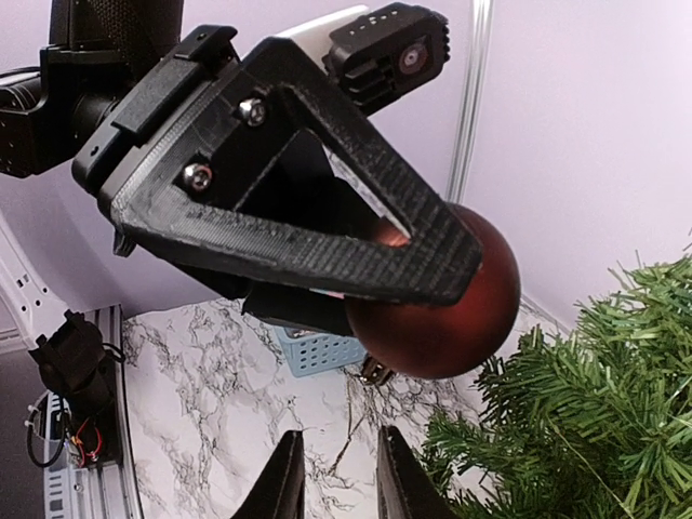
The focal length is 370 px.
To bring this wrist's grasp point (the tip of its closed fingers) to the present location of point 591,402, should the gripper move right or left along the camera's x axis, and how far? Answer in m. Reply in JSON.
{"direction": "right", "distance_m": 0.119}

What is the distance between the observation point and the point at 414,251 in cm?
7.2

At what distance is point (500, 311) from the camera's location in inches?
3.19

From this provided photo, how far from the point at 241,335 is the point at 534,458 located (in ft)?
1.578

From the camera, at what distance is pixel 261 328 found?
57.9cm

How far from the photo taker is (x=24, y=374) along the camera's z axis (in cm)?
42.7

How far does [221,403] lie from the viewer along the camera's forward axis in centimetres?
44.8

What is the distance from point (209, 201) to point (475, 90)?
0.785m

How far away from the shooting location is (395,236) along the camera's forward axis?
0.080 m

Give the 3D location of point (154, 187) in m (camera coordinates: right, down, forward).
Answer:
(-0.041, -0.015, 0.076)

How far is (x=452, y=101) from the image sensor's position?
0.732 meters

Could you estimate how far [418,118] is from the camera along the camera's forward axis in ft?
2.342

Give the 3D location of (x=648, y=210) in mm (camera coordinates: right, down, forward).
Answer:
(486, -72, 437)

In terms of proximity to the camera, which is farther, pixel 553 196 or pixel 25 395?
pixel 553 196

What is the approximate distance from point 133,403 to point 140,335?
0.137 meters

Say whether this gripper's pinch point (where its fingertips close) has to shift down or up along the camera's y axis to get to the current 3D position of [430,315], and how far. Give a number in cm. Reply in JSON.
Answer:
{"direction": "up", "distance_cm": 3.9}

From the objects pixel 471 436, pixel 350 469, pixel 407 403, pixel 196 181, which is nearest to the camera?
pixel 196 181

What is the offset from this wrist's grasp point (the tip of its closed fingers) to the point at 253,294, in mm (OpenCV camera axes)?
(-33, -37, 46)

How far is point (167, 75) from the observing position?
8.8 centimetres

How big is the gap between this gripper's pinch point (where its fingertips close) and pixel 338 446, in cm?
36.1

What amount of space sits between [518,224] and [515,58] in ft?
1.097

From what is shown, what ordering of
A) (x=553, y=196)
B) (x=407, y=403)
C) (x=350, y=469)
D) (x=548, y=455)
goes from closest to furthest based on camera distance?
(x=548, y=455)
(x=350, y=469)
(x=407, y=403)
(x=553, y=196)

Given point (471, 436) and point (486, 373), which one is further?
point (471, 436)

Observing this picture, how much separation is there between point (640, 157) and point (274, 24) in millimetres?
607

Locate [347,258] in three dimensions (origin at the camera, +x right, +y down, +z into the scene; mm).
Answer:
(2, 0, 73)

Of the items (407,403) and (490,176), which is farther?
(490,176)
